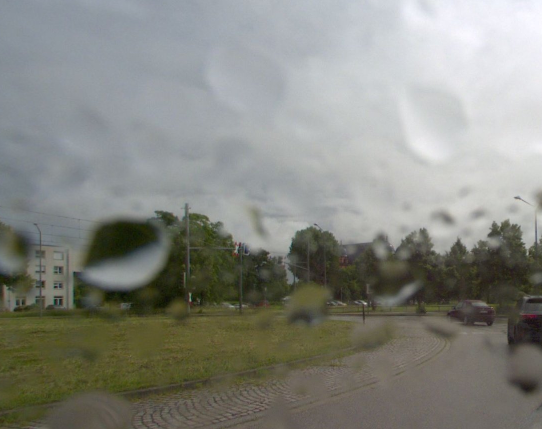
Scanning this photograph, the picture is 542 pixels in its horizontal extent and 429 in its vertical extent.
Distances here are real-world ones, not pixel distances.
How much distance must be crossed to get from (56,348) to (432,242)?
147 ft

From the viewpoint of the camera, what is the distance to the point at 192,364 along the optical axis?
9.26m

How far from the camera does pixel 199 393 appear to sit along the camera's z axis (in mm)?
7338

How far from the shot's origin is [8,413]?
6290mm

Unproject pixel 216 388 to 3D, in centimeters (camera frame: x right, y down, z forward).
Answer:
(-77, 256, 751)

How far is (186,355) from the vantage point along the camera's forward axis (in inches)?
418

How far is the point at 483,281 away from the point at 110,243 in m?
51.2

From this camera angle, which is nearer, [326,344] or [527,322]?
[527,322]

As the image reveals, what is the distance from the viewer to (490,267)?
4271 cm

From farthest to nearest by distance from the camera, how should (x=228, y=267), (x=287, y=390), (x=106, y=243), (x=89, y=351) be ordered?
(x=228, y=267)
(x=106, y=243)
(x=89, y=351)
(x=287, y=390)

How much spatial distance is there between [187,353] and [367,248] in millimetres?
55050

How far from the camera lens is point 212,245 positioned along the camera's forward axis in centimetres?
6500

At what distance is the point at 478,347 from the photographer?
12.4 metres

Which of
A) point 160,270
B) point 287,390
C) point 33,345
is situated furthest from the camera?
point 160,270

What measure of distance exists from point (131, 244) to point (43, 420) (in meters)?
75.3

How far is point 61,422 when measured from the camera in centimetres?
595

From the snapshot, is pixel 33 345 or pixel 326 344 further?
pixel 33 345

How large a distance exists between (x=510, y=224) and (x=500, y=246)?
5.01 m

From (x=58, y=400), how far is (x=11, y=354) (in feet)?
18.3

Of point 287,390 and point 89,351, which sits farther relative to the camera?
point 89,351

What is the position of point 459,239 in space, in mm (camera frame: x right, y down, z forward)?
(23110, 2613, 56786)

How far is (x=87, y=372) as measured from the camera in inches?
358

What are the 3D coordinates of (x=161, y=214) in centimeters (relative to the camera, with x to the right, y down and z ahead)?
(-1319, 35, 7072)
